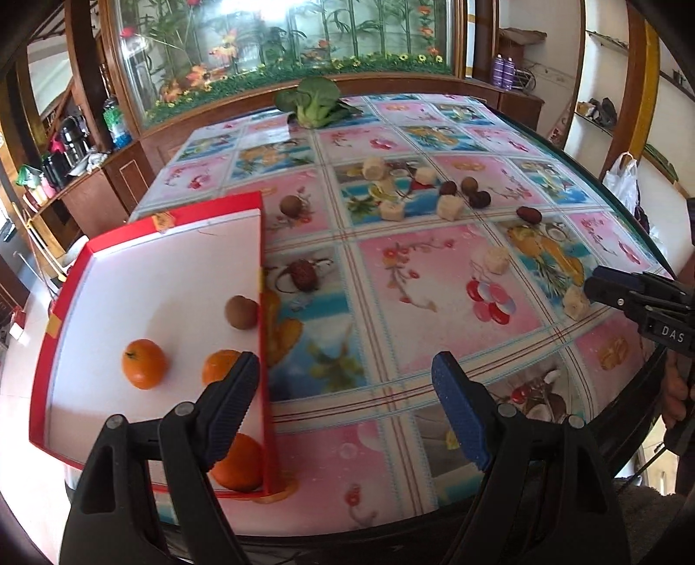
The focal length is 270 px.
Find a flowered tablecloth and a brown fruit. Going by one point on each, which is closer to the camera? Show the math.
Flowered tablecloth: at (426, 277), depth ≈ 20.5 cm
Brown fruit: at (241, 312), depth ≈ 17.1 cm
Comparison: 17.1 < 20.5
Closer to the camera: brown fruit
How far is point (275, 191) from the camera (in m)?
0.301
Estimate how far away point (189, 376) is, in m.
0.155
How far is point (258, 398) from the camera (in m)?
0.148
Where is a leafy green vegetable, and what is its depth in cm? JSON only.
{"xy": [313, 104], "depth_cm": 40.0}
